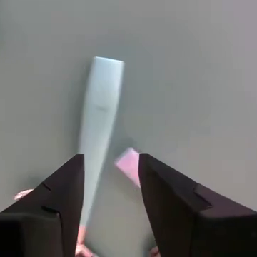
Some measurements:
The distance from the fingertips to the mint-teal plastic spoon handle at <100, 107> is 2 in.
